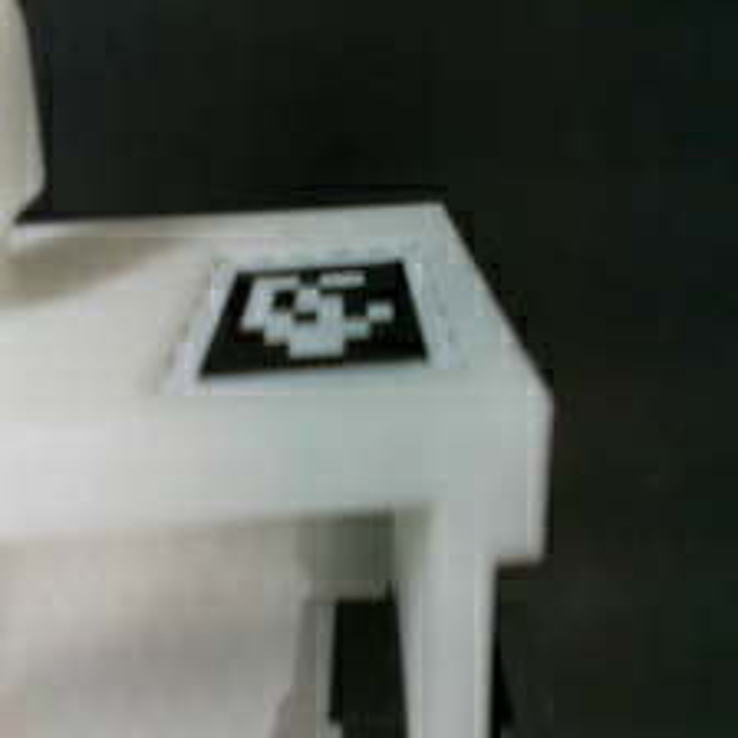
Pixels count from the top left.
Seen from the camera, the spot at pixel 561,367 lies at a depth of 13.7 cm.
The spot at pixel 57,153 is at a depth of 12.1 cm.
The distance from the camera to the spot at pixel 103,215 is 12.5 cm.
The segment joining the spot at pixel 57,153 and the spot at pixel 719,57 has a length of 15.6 cm.
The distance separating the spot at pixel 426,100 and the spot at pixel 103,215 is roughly 7.8 cm.
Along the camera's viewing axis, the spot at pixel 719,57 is 12.3 cm out.
